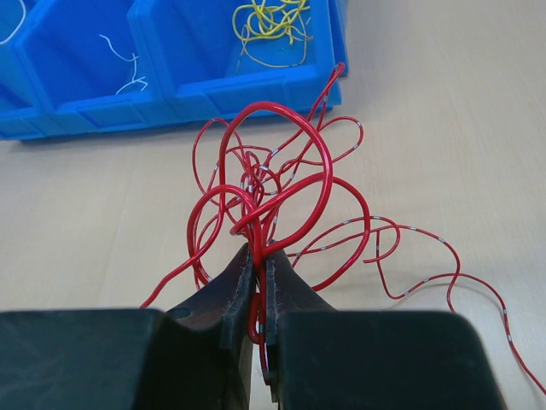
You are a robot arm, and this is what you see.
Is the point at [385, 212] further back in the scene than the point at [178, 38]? No.
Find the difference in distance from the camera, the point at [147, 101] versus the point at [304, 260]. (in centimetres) 6.3 cm.
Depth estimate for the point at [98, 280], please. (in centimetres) 29.3 cm.
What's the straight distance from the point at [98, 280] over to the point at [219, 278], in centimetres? 23.9 cm.
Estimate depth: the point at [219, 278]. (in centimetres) 10.2 cm.
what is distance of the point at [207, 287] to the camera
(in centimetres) 9.4 cm.
